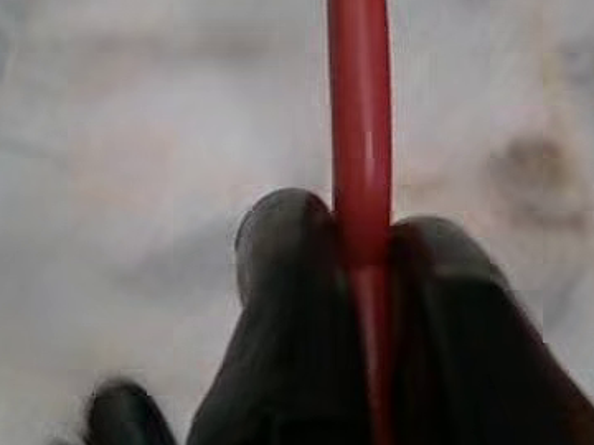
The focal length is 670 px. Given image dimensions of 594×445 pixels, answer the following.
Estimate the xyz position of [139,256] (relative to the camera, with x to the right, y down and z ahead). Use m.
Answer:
(-0.152, 0.033, 0.644)

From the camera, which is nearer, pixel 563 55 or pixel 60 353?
pixel 60 353

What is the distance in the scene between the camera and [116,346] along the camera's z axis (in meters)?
0.634

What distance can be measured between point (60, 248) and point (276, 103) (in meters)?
0.255

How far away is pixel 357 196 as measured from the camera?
0.093 m

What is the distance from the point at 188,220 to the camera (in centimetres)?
65.3

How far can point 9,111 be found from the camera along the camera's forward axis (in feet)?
2.080

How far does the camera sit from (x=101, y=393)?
2.055 feet

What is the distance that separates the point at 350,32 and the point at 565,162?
69.3cm

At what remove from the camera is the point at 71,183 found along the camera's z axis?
63.8 centimetres

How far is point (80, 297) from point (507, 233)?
17.27 inches

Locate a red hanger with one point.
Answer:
(358,38)

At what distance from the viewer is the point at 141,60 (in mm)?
656

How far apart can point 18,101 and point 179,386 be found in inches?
12.40

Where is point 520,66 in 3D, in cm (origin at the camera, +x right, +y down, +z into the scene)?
(24.0, -16.7, 72.2)

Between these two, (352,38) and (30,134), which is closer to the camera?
(352,38)

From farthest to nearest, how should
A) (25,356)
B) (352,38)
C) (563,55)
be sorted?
(563,55) > (25,356) > (352,38)

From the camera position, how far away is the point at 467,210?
2.299ft
